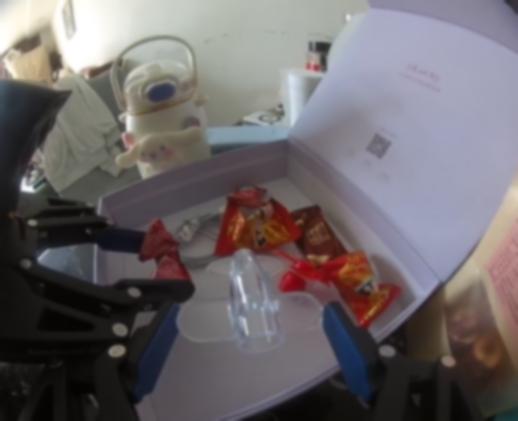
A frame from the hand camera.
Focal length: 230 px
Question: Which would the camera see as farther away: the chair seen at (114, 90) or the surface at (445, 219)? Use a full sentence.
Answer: Of the chair seen at (114, 90) and the surface at (445, 219), the one farther from the camera is the chair seen at (114, 90).

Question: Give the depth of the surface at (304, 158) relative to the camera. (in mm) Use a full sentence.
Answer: The camera sees the surface at (304, 158) at a depth of 250 millimeters.

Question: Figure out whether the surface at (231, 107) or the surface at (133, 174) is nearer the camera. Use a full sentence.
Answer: Measured from the camera, the closer of the surface at (133, 174) and the surface at (231, 107) is the surface at (231, 107).

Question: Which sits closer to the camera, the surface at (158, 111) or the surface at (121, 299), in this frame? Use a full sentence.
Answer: Of the surface at (158, 111) and the surface at (121, 299), the camera is closer to the surface at (121, 299).

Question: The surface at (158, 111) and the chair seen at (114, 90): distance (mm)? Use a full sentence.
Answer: The straight-line distance between the surface at (158, 111) and the chair seen at (114, 90) is 62 millimeters.

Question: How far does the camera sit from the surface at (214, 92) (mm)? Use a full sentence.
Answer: The estimated depth of the surface at (214, 92) from the camera is 618 millimeters.

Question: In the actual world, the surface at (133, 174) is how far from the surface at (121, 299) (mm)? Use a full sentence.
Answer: The estimated distance from the surface at (121, 299) to the surface at (133, 174) is 833 millimeters.

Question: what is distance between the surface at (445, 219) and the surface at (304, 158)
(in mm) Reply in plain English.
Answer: Straight-line distance, the surface at (445, 219) to the surface at (304, 158): 159 millimeters.

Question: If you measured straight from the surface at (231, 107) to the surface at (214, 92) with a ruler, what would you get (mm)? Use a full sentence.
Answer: The 3D distance between the surface at (231, 107) and the surface at (214, 92) comes to 78 millimeters.

